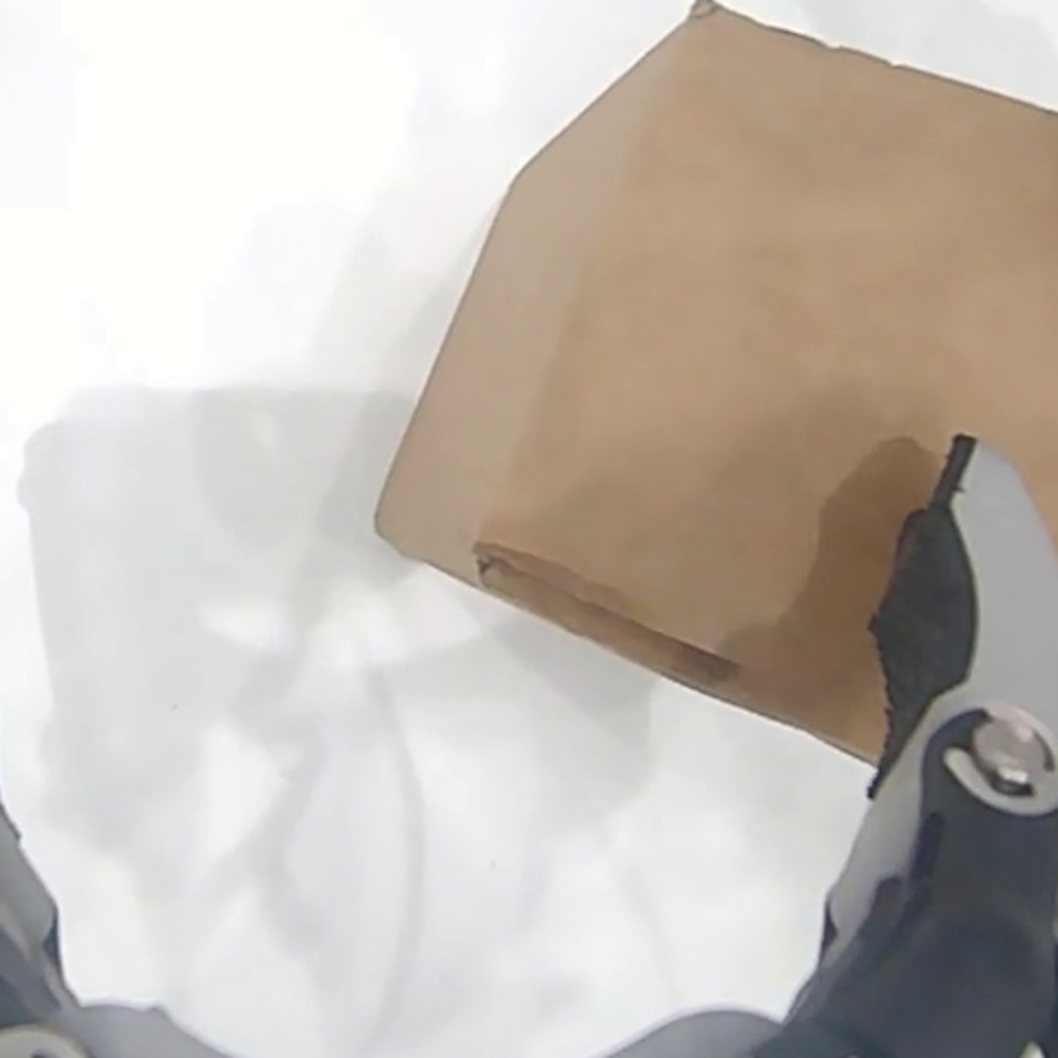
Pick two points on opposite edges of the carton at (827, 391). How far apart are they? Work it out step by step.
Actual span ≈ 8.2 cm
Endpoints: (726, 700), (932, 75)
Span in pixels = sqrt((932 - 726)^2 + (700 - 75)^2) = 658 px
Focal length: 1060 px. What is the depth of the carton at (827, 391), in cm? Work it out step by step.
Depth = focal length * actual span / span in pixels = 1060 * 8.2 / 658 = 13.2 cm
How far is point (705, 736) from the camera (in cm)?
21.7
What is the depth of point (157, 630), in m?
0.196
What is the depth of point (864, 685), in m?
0.123
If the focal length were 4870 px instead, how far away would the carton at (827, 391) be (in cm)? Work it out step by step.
Depth = focal length * actual span / span in pixels = 4870 * 8.2 / 658 = 60.7 cm
